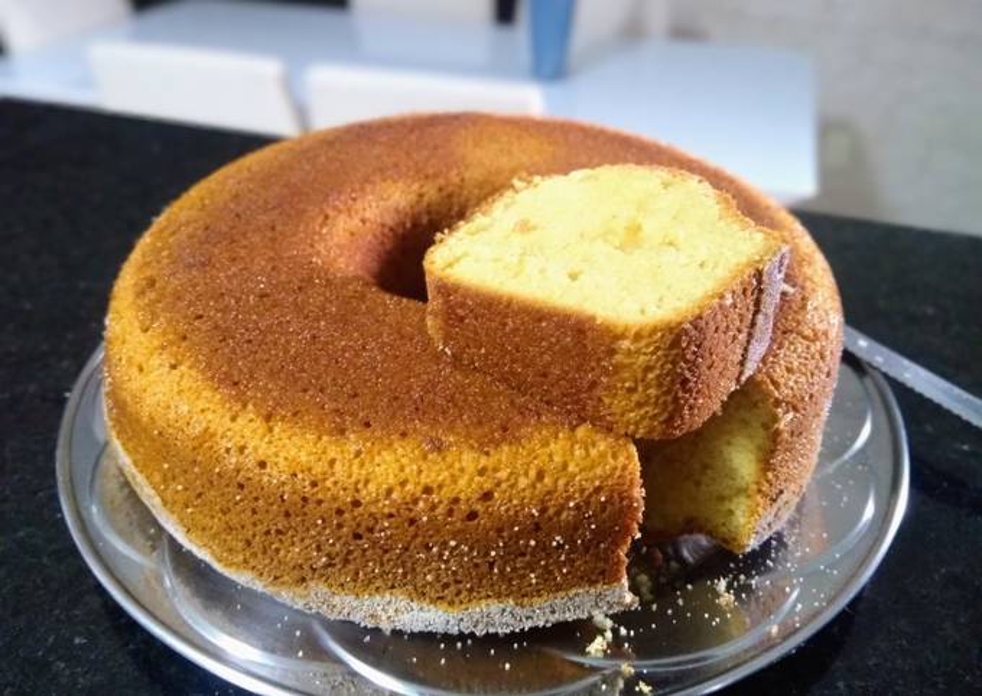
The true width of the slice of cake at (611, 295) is 82 millimeters.
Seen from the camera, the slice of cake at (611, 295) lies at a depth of 469 millimeters.
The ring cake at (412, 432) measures 231 millimeters across.
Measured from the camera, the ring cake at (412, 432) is 466 millimeters away.
